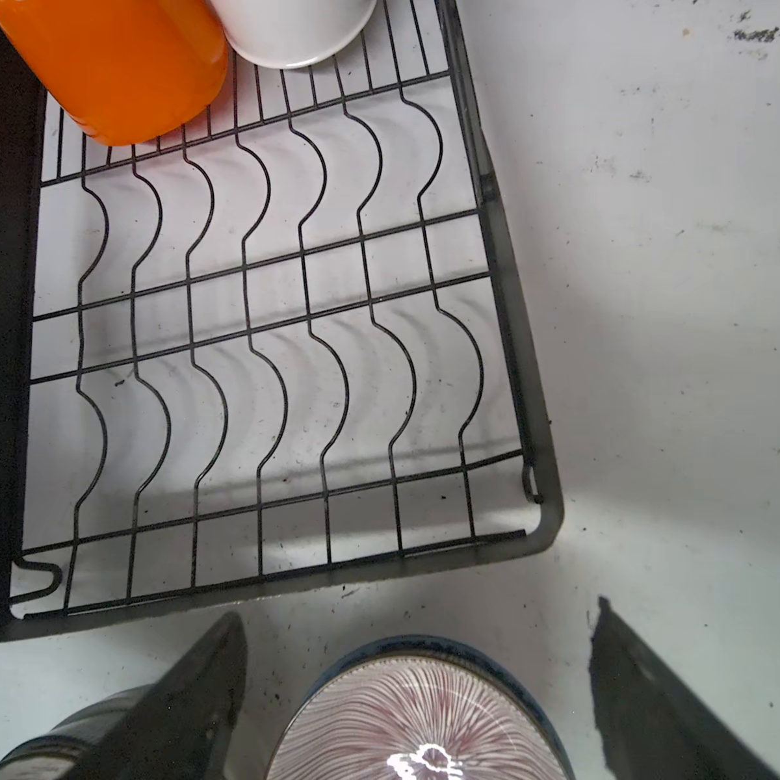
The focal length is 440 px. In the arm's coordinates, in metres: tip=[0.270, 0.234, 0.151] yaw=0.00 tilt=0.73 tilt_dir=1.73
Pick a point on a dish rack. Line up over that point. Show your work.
Dish rack: at (230, 399)
Spot straight below the gripper: (453, 557)
Error right in the image ≈ -0.122 m
Error up in the image ≈ 0.079 m
Image right, in the arm's axes = (cos(yaw), sin(yaw)) = (cos(0.00), sin(0.00)) = (1.000, 0.000)
Image up, in the arm's axes = (-sin(yaw), cos(yaw)) = (0.000, 1.000)
Move = error right · image right + error up · image up = -0.122 · (1.000, 0.000) + 0.079 · (0.000, 1.000) = (-0.122, 0.079) m
Target = tip + move = (0.270, 0.234) + (-0.122, 0.079) = (0.148, 0.313) m
Distance to move = √((-0.122)² + 0.079²) = 0.145 m
Lined up already (within 0.02 m)? 0.145 ≥ 0.02, so no
